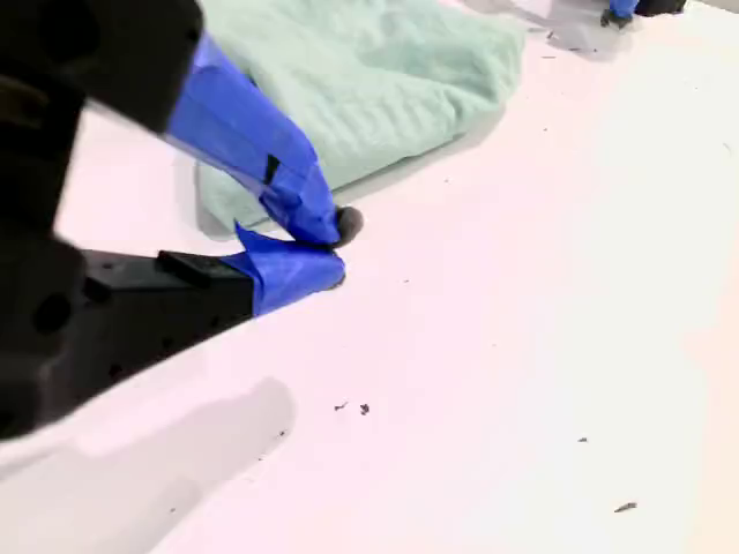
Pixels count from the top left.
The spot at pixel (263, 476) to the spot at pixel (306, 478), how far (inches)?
0.4 in
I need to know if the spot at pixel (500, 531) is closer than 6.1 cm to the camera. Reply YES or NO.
NO
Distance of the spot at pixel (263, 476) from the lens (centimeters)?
13.4 cm
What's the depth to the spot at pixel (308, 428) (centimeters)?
14.5 cm
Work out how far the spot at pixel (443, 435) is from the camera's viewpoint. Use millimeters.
149 mm
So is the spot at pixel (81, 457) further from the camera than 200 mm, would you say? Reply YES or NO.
NO
